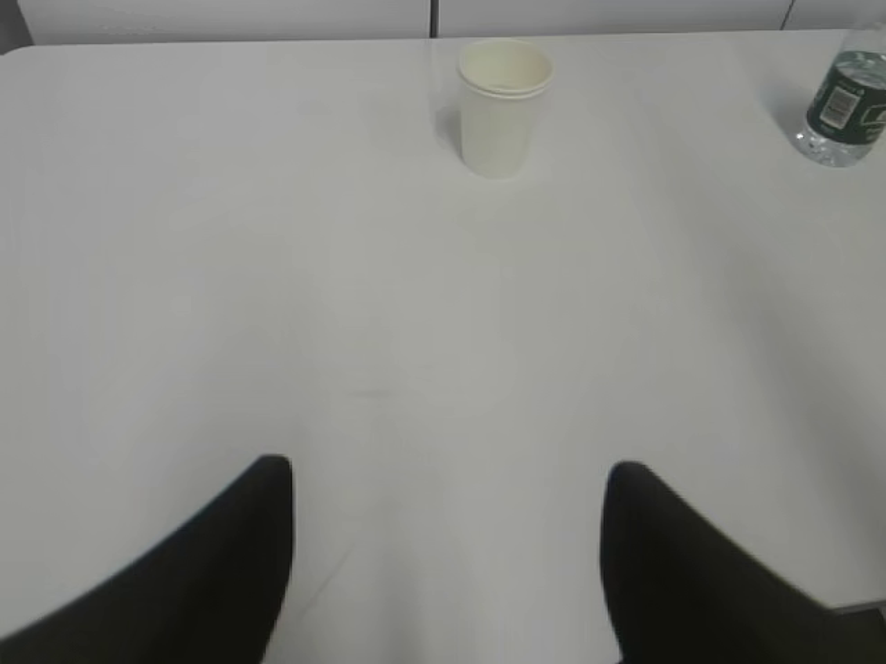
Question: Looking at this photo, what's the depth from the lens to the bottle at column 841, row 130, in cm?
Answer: It's 54.6 centimeters away.

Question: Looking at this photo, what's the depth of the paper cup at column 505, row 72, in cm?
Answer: It's 53.6 centimeters away.

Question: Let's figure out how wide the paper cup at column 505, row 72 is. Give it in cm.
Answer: It measures about 5.7 centimeters.

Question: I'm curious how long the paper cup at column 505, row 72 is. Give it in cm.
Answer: It comes to about 10.3 centimeters.

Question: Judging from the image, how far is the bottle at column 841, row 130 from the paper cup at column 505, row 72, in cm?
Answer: Roughly 27.1 centimeters in a straight line.

